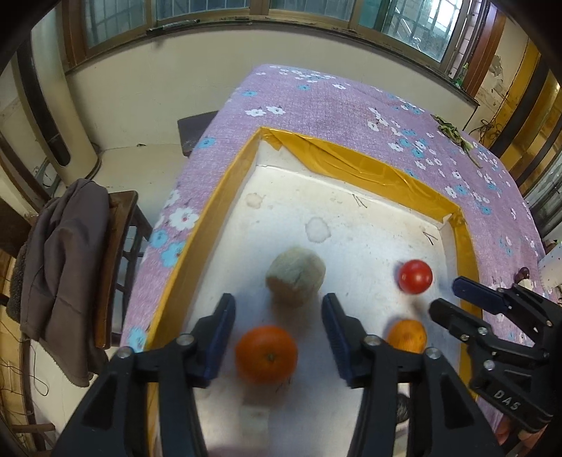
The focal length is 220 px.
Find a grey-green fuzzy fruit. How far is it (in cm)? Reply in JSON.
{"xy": [295, 276], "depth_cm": 11.9}
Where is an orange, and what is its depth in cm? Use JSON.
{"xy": [265, 353], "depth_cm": 9.9}
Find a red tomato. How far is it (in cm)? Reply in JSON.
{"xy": [415, 276], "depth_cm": 14.1}
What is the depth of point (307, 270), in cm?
12.2
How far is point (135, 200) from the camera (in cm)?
49.9
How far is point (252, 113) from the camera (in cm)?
25.2
